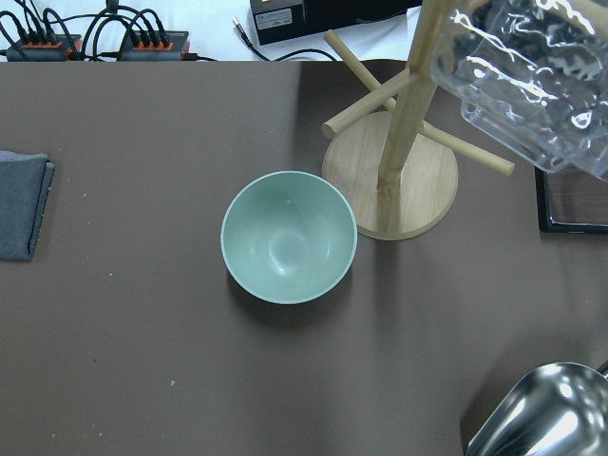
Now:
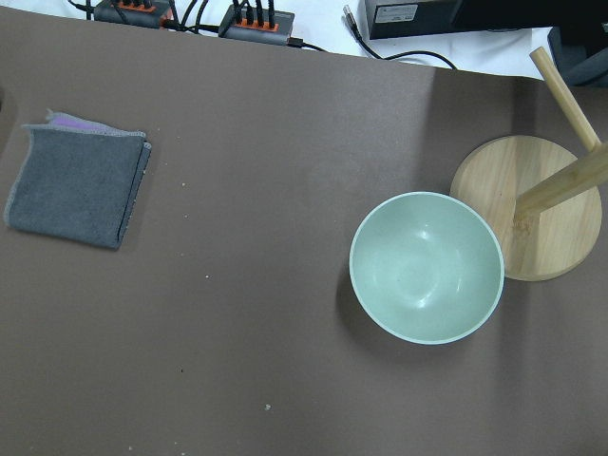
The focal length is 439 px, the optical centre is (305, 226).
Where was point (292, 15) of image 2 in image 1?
[186, 33]
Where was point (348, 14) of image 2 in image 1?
[236, 25]
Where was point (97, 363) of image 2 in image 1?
[19, 363]
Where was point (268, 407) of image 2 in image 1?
[172, 382]
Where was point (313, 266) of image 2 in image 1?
[204, 252]
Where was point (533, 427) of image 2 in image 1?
[411, 369]
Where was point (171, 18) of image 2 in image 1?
[79, 50]
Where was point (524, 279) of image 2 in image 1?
[392, 239]
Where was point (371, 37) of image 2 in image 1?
[261, 43]
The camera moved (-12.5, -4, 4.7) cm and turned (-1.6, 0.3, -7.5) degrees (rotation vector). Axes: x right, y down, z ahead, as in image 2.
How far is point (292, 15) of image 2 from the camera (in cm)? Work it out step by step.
Match in image 1: (186, 33)
Lens distortion: small
Without the rotation = (186, 33) rotated by (1.6, -0.3, 7.5) degrees = (209, 4)
Shift in x = 209 - 292 = -83 px
Pixels from centre = 209 - 305 = -96 px
Depth = (focal length * move right - pixels from centre * move ahead) / shift = (439 * (-12.5) - (-96) * 4.7) / (-83) = (-5487.5 - (-451.2)) / (-83) = -5036.3 / (-83) = 60.7 cm
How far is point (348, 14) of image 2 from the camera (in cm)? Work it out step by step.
Match in image 1: (236, 25)
Lens distortion: small
Without the rotation = (236, 25) rotated by (1.6, -0.3, 7.5) degrees = (261, 2)
Shift in x = 261 - 348 = -87 px
Pixels from centre = 261 - 305 = -44 px
Depth = (focal length * move right - pixels from centre * move ahead) / shift = (439 * (-12.5) - (-44) * 4.7) / (-87) = (-5487.5 - (-206.8)) / (-87) = -5280.7 / (-87) = 60.7 cm
